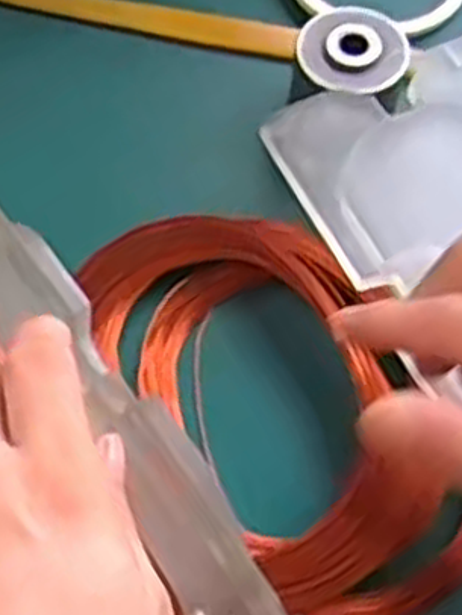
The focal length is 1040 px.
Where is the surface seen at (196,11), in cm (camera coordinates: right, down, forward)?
(-1.7, -14.3, 51.1)

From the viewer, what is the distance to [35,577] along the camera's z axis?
0.218m

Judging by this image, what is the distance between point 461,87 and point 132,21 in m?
0.165

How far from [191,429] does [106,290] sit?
68 millimetres

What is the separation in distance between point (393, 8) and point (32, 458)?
37.4 cm

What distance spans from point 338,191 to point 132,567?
22.5cm

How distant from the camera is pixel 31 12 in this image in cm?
51.6

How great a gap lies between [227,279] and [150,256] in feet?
0.110

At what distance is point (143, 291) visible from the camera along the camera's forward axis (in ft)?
1.402

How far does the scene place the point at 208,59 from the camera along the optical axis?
0.495 m

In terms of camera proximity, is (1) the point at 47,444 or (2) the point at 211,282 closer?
(1) the point at 47,444

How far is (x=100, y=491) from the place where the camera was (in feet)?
0.787

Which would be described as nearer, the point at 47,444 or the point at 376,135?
the point at 47,444

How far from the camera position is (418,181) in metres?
0.426

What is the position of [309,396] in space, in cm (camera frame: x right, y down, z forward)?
(3.2, 3.6, 42.5)

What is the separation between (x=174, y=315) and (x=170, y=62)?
0.142m

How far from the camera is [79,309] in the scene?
1.073ft

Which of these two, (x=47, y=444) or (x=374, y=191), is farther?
(x=374, y=191)

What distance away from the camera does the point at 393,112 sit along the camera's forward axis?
1.460ft

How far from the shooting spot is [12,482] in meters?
0.233

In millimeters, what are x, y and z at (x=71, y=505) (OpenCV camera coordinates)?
(-36, 45, 232)
